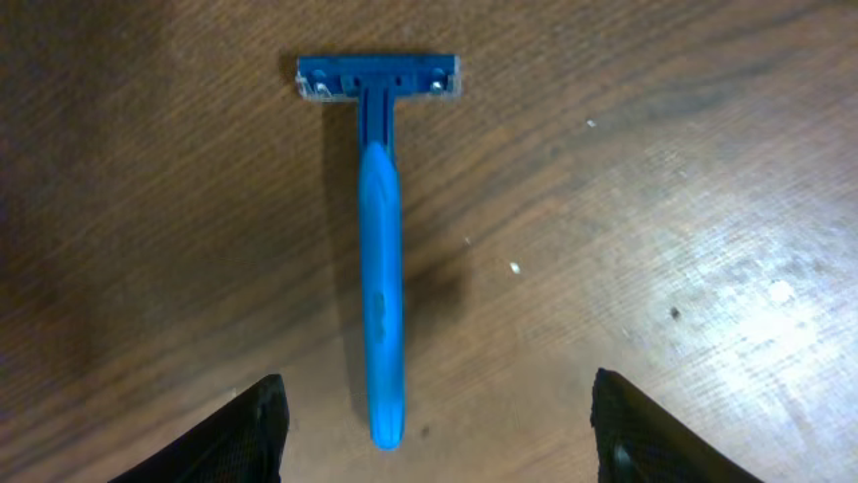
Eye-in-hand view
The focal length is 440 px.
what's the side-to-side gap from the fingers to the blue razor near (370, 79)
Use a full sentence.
Measured sideways from the fingers, the position of the blue razor is 0.015 metres left.

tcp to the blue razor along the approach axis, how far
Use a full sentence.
The remaining forward travel before the fingers are even with the blue razor is 0.054 metres.

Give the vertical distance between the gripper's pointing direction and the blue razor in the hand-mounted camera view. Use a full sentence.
To bring the jaws onto the blue razor vertically in the wrist view, the gripper should travel 0.062 metres up.

